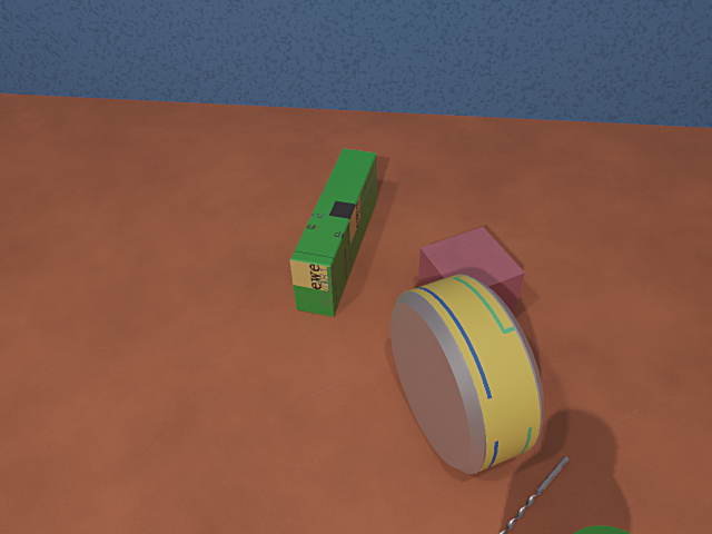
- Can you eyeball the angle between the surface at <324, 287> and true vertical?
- 0 deg
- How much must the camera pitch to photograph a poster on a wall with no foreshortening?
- 46 deg
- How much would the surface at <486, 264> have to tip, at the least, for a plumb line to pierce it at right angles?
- 0 deg
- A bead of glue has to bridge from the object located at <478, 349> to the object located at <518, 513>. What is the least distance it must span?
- 2.1 centimeters
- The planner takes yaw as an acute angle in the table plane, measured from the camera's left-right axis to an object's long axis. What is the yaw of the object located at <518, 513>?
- 44 deg
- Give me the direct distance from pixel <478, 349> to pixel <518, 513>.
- 8.9 centimeters
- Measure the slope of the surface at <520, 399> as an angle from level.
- 56 deg
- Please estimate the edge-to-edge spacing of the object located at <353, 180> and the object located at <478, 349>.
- 4.7 centimeters
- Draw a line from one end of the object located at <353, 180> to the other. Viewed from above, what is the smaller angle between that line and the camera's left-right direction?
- 75 deg
